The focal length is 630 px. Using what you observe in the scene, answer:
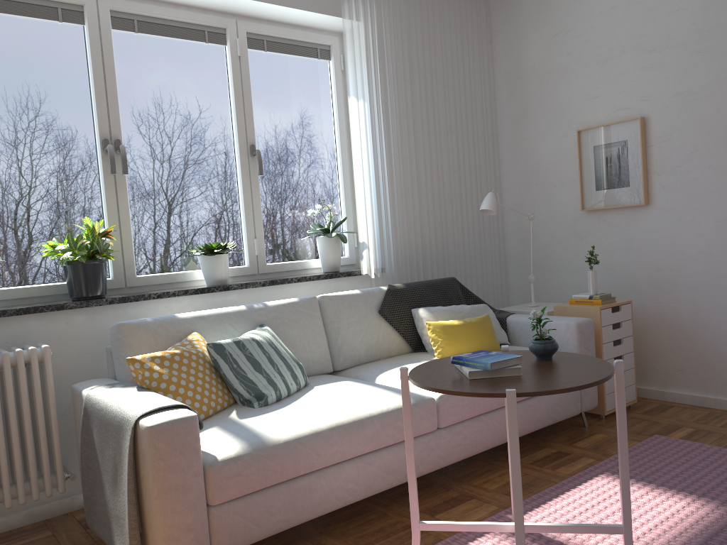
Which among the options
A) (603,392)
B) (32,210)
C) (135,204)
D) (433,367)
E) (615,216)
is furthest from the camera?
(615,216)

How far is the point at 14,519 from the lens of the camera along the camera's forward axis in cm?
268

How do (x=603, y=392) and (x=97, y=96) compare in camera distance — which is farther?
(x=603, y=392)

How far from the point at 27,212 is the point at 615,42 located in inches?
136

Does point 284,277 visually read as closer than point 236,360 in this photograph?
No

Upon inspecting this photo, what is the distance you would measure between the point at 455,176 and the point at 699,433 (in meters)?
2.13

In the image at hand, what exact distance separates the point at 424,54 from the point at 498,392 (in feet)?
9.71

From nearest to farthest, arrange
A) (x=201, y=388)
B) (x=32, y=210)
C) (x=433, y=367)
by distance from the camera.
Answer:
(x=433, y=367) → (x=201, y=388) → (x=32, y=210)

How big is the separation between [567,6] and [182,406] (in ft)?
11.7

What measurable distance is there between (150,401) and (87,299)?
3.23 ft

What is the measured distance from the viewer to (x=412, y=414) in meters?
2.57

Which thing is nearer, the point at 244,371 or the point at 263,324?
the point at 244,371

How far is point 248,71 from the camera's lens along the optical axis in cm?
362

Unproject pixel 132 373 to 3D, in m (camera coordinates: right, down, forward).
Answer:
(-0.89, 0.35, 2.42)

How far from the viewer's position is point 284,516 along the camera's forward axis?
2.20 m

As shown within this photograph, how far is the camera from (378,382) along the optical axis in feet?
9.89

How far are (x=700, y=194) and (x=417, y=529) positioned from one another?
2649 millimetres

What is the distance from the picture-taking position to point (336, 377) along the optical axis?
10.00 feet

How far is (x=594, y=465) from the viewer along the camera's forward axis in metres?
2.87

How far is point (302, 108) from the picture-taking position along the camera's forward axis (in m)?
3.89

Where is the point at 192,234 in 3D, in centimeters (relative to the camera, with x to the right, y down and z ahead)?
(-94, -27, 346)

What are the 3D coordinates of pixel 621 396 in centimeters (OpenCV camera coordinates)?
(77, 34, 189)

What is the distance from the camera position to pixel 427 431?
263 centimetres
